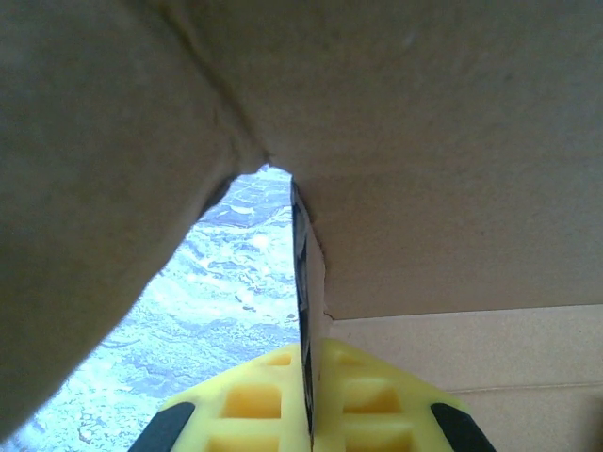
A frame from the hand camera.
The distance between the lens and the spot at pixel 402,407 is 6 cm.
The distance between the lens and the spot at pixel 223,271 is 32 cm.
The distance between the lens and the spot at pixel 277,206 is 41 cm.
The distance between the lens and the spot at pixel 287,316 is 26 cm.
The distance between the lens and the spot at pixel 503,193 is 9 cm.
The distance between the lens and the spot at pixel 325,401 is 6 cm.
